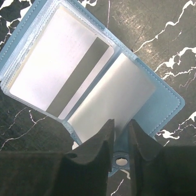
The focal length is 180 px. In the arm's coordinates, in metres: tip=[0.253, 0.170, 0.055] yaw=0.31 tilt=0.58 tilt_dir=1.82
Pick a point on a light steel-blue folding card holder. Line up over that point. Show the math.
Light steel-blue folding card holder: at (162, 104)
Spot straight below the gripper: (113, 105)
Offset right in the image: about 0.038 m
Offset up in the image: about 0.016 m
Image right, in the arm's axes = (cos(yaw), sin(yaw)) = (cos(0.31), sin(0.31)) = (0.952, 0.305)
Image up, in the arm's axes = (-sin(yaw), cos(yaw)) = (-0.305, 0.952)
Move = offset right * image right + offset up * image up = 0.038 * (0.952, 0.305) + 0.016 * (-0.305, 0.952) = (0.031, 0.027) m
New position = tip + move = (0.253, 0.170) + (0.031, 0.027) = (0.284, 0.197) m
Length of the move = sqrt(0.031^2 + 0.027^2) = 0.041 m
Already lined up (within 0.02 m)? 0.041 >= 0.02, so no
